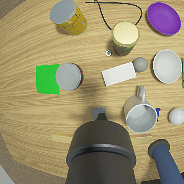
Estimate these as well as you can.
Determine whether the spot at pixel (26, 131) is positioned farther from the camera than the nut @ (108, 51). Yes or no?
yes

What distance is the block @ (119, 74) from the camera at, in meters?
0.275 meters or so.

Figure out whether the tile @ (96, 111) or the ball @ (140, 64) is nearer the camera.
The ball.

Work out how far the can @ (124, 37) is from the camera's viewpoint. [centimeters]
Estimated at 16.9 centimeters.

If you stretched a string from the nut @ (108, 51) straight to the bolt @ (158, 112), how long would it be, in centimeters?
It's about 24.2 centimeters.

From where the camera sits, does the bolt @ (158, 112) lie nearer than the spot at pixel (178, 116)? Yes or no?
no

